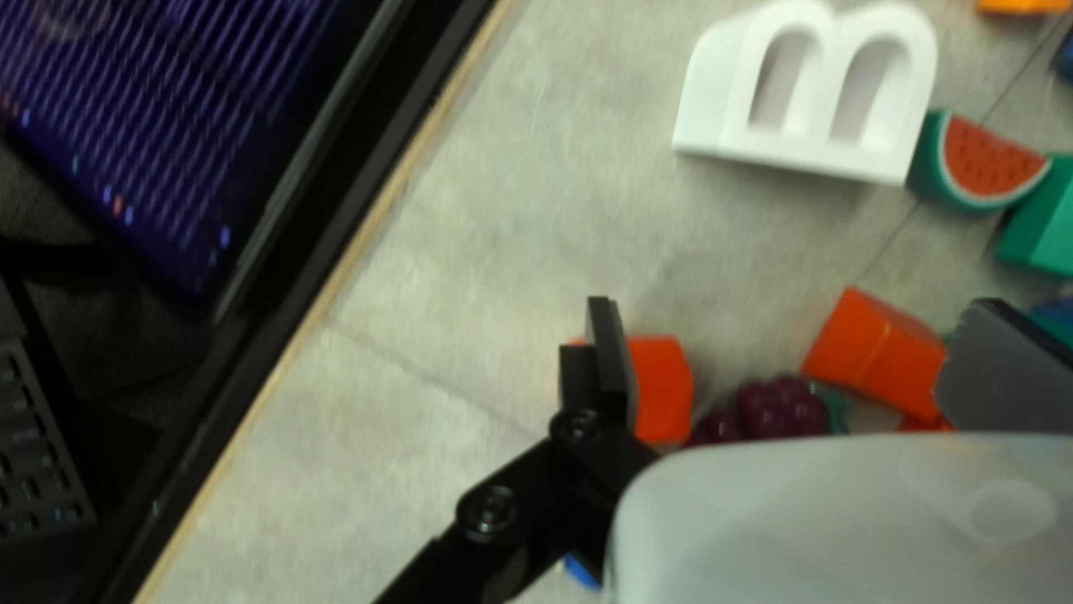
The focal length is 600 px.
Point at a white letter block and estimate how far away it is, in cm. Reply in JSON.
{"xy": [810, 80], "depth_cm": 17.7}
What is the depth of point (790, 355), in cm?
24.6
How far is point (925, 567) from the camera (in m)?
0.065
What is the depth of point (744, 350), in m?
0.242
